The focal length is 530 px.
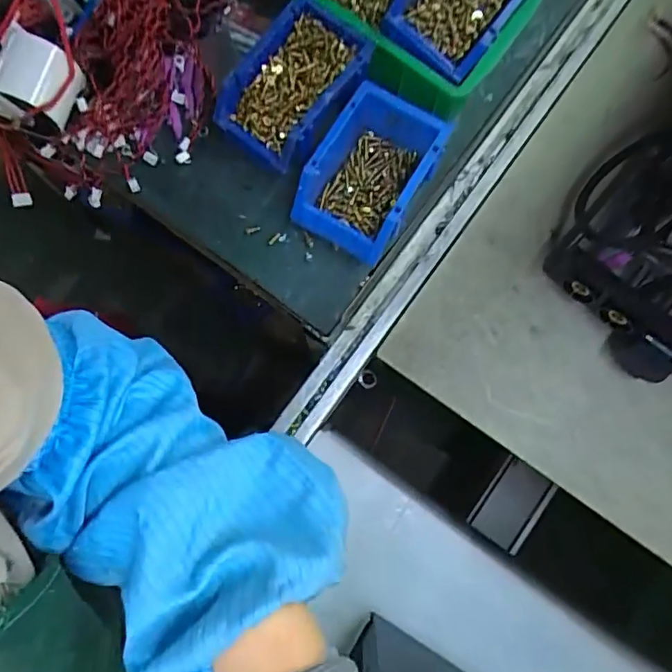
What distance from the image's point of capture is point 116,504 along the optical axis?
0.784ft

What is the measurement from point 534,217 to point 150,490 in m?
0.550

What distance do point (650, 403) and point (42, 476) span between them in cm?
58.3

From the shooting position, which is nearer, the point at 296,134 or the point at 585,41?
the point at 296,134

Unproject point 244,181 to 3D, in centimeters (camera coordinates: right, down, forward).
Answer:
(-10.5, -17.6, 61.0)

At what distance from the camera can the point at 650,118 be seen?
2.177ft

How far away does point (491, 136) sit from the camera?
2.153 ft

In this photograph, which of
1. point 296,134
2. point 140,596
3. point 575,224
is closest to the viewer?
point 140,596

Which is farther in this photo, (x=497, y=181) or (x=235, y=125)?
(x=497, y=181)

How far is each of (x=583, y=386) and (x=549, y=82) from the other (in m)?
0.390

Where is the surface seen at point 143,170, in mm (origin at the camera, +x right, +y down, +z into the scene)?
(-225, -193, 622)

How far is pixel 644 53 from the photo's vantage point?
0.673 m

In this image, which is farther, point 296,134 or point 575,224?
point 575,224

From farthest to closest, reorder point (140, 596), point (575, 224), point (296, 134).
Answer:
1. point (575, 224)
2. point (296, 134)
3. point (140, 596)

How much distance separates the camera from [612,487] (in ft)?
1.872

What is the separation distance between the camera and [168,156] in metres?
0.617

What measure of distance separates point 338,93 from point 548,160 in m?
0.279

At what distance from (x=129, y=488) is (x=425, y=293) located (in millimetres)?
443

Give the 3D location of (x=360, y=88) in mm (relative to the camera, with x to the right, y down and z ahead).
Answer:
(26, -266, 574)

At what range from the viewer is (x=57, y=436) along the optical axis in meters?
0.247

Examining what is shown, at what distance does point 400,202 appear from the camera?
1.762ft

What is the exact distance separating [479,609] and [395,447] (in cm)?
62.4

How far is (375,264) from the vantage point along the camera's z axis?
1.931ft
